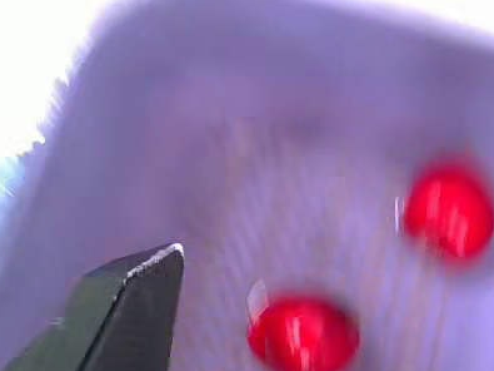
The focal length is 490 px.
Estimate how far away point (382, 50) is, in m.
0.133
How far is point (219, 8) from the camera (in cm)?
12.7
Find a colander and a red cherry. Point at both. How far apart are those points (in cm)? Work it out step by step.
Colander: pixel (250, 122), depth ≈ 16.7 cm
Red cherry: pixel (450, 213), depth ≈ 14.9 cm
Difference in the image plane ≈ 7.0 cm
Depth difference = 16.7 − 14.9 = 1.8 cm
Distance = √(difference in the image plane² + depth difference²) = √(7.0² + 1.8²) = 7.2 cm
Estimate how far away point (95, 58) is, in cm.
12.5
